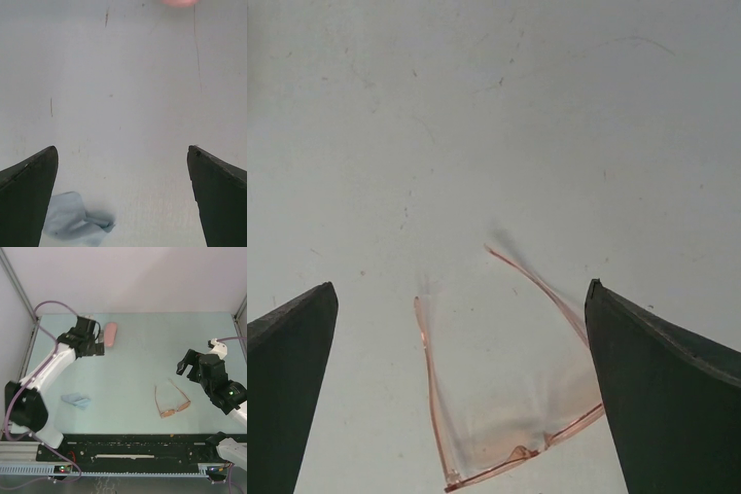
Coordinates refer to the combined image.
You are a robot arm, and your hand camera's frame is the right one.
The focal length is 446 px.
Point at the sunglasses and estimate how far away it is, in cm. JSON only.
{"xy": [506, 390], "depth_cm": 35.1}
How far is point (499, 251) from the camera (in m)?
0.37
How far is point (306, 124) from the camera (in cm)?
46.0
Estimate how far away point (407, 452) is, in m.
0.37
